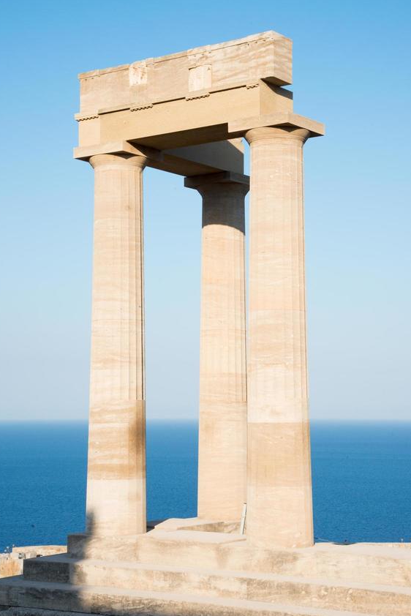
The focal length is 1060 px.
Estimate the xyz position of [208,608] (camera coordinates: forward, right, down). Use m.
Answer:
(24.82, 0.06, 6.99)

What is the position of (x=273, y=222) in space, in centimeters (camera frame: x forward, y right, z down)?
(2773, 178, -222)

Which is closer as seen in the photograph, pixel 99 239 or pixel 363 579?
pixel 363 579

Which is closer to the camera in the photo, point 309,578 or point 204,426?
point 309,578

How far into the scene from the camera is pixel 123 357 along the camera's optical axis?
3058 centimetres

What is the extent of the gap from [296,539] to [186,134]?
1168 cm

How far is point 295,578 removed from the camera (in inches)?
1001

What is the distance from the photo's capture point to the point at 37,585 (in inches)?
1114

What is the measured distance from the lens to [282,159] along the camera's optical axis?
27963mm

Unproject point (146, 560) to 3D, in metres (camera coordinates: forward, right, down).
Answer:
(28.71, -1.59, 6.81)

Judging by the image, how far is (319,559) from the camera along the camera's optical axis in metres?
25.6

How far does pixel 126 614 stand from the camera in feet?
85.4

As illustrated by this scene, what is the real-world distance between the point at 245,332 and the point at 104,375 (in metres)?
5.65

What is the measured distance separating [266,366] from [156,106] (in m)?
8.51

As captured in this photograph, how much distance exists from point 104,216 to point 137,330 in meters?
3.49

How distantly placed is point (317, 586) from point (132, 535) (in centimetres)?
708

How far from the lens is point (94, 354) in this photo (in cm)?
3083

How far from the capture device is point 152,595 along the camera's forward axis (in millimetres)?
26183

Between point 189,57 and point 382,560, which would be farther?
point 189,57

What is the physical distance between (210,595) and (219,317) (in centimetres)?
1041

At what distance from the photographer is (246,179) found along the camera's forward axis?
35.1m
